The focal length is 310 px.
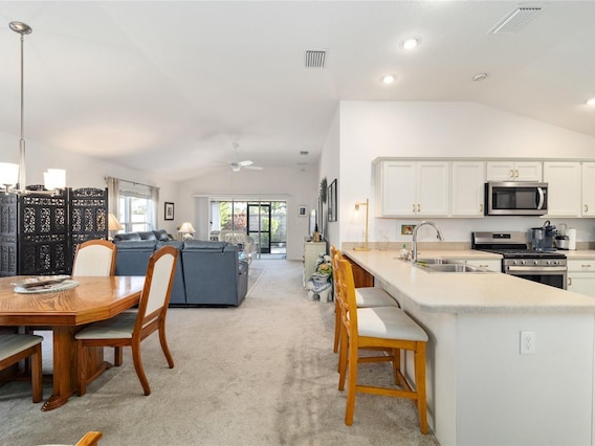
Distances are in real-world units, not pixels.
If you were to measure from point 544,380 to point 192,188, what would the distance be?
9.68 metres

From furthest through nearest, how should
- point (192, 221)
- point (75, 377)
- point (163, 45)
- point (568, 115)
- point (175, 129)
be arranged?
point (192, 221) → point (175, 129) → point (568, 115) → point (163, 45) → point (75, 377)

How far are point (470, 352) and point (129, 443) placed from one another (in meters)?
1.87

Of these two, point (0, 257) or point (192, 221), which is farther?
point (192, 221)

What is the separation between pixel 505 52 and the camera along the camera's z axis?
289 centimetres

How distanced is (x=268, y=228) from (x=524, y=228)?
7330mm

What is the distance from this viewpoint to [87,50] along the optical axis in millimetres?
3193

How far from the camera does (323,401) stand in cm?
207

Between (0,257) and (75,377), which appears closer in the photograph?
(75,377)

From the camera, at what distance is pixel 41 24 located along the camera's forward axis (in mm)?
2776

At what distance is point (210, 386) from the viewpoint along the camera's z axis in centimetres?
226

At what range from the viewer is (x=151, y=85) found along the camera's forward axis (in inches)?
155

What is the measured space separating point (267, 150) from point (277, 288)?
137 inches

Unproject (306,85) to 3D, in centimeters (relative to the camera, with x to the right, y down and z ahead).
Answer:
(11, -167, 373)

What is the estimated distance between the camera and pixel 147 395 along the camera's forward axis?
2155 millimetres

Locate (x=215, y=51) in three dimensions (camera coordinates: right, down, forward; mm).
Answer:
(-811, -1695, 3065)

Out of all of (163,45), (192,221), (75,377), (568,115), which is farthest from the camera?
(192,221)

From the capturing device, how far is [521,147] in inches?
157

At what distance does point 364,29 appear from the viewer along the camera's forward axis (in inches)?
104

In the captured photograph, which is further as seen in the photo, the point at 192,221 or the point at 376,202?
the point at 192,221

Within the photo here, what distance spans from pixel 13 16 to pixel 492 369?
4301 mm

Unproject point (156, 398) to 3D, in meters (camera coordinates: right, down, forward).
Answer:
(-0.96, 1.20, 2.13)

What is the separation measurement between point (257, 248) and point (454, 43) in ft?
26.7
